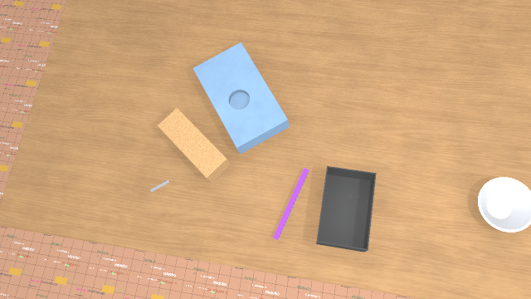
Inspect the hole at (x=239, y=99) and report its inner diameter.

Around 1.5 inches.

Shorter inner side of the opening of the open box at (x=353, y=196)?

Around 2.9 inches.

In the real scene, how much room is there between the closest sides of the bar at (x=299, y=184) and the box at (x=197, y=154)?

Around 4.8 inches.

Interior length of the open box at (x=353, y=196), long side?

Around 4.6 inches.

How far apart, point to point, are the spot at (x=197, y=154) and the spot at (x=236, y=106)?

Around 4.4 inches.

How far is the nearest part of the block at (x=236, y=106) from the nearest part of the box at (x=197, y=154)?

Around 1.0 inches.

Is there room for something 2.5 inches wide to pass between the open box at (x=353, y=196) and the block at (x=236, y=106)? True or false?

True.

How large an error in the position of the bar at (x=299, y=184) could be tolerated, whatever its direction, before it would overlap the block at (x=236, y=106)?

Around 3.2 inches.

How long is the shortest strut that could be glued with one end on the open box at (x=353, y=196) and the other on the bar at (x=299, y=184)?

Around 1.2 inches.

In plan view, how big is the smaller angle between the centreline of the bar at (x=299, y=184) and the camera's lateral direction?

Around 65°.

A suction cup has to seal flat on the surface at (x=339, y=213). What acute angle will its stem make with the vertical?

Around 0°.

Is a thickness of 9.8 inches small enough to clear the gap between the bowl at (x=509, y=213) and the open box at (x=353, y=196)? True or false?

False.

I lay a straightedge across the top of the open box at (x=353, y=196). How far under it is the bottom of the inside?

Around 2.0 inches.

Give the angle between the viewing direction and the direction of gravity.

Around 17°.

